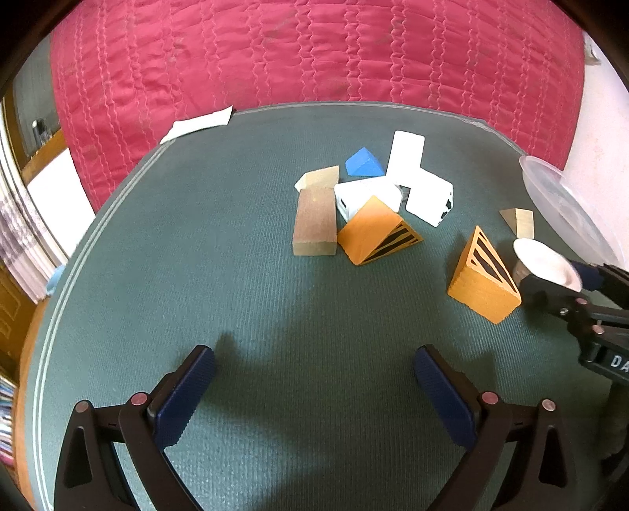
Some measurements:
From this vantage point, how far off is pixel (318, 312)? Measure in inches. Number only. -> 5.2
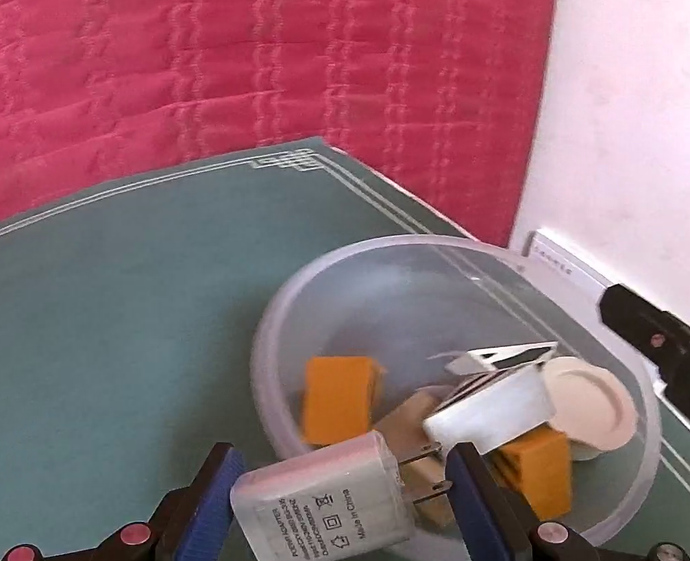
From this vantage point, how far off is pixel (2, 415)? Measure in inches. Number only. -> 7.2
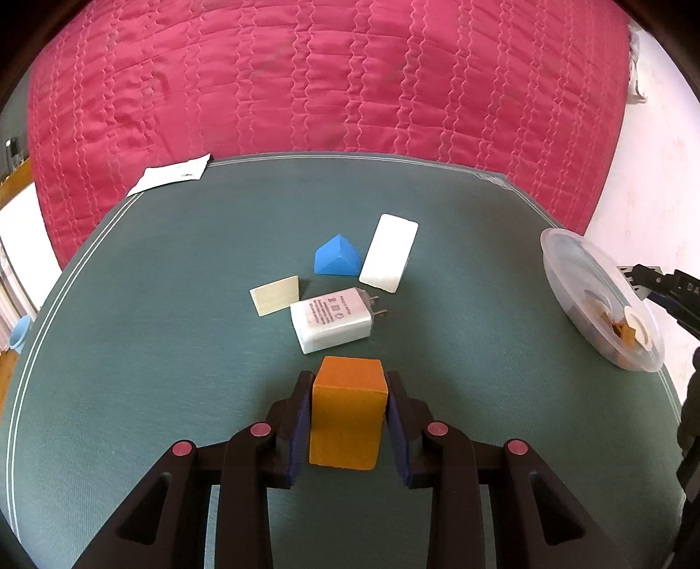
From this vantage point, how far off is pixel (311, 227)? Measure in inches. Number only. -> 10.1
